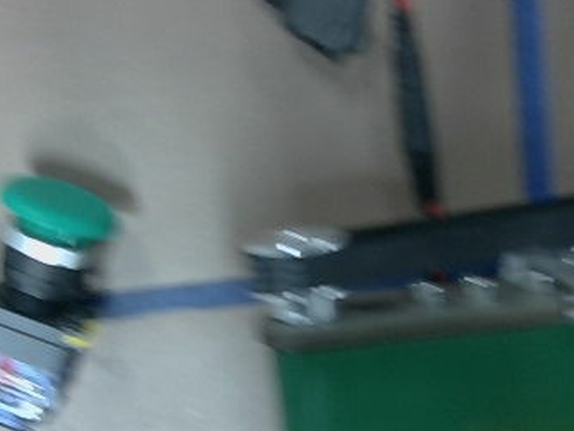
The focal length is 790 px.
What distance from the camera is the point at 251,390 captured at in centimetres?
28.2

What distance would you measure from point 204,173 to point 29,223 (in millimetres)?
61

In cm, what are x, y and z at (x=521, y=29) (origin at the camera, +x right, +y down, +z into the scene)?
(7.6, -5.9, 26.3)

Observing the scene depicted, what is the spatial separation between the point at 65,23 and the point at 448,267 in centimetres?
14.7

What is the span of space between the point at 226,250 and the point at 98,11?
88 millimetres

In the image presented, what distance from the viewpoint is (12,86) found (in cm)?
26.8

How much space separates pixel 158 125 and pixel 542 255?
0.428 ft

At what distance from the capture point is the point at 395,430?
0.683 ft

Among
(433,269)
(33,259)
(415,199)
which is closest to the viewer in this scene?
(433,269)

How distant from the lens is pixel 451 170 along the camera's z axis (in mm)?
269

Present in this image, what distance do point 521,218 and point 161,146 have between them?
0.121 m

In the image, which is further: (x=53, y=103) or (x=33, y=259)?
(x=53, y=103)

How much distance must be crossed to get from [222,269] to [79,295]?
0.049 m

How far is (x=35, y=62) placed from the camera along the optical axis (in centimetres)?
26.6

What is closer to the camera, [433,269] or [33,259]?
[433,269]

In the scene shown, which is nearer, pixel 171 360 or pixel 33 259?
pixel 33 259

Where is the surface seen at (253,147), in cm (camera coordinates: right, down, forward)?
(-1.1, -2.2, 26.9)

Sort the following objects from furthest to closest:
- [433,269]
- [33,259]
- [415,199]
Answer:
[415,199], [33,259], [433,269]

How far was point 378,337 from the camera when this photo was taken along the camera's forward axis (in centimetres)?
20.4

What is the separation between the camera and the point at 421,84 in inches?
10.26

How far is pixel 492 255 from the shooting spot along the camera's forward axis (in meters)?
0.214

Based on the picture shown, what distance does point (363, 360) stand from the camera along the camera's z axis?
0.672ft

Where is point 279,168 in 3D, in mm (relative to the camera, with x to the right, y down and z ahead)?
(-3, -16, 270)
